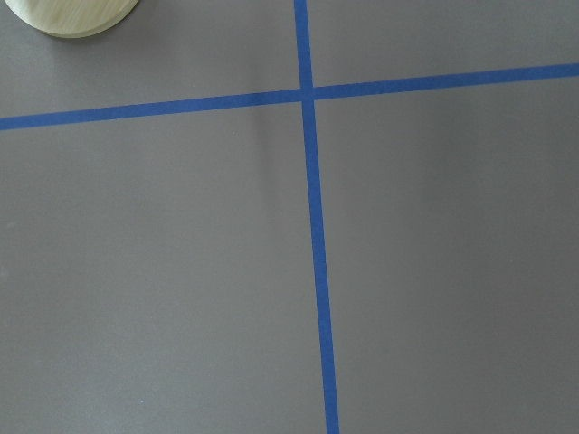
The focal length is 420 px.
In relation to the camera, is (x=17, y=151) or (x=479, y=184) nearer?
(x=479, y=184)

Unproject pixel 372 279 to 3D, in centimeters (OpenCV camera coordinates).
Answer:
(6.4, 4.7, 32.8)

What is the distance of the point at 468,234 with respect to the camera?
12.69 inches

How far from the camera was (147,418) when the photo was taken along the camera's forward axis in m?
0.342

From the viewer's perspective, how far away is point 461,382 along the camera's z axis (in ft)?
1.068

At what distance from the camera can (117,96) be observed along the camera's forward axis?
33.8cm

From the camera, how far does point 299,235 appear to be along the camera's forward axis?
1.085ft

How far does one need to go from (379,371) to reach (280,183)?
16.7 cm

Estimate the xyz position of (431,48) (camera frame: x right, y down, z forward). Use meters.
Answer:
(0.108, -0.131, 0.321)

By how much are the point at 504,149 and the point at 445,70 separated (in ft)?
0.245

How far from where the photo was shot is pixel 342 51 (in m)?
0.326

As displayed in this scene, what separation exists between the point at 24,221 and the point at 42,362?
0.117m

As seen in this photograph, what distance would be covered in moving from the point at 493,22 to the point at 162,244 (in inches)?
12.15

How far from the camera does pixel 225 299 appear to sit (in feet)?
1.101

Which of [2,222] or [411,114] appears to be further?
[2,222]

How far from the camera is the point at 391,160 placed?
1.066 feet

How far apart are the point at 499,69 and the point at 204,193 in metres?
0.246

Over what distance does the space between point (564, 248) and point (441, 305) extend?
10.1 centimetres

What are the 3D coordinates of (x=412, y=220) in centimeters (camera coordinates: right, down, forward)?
(9.4, 0.1, 32.5)

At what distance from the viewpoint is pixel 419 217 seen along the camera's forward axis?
0.324 metres

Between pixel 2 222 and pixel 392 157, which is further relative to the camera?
pixel 2 222
